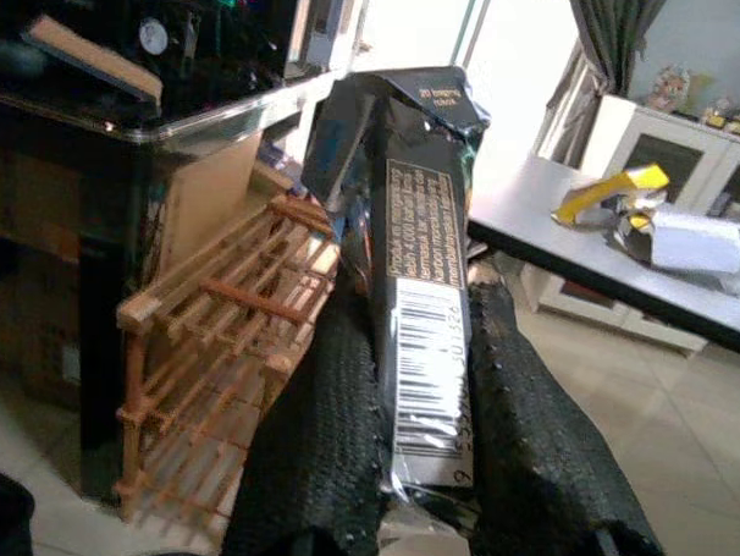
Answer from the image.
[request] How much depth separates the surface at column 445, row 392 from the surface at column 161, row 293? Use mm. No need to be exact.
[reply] 655 mm.
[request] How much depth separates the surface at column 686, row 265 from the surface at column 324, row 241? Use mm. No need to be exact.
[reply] 417 mm.
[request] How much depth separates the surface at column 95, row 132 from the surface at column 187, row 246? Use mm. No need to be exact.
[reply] 282 mm.
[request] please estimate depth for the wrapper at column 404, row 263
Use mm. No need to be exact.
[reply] 78 mm.
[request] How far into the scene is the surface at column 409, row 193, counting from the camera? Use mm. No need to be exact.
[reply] 86 mm.
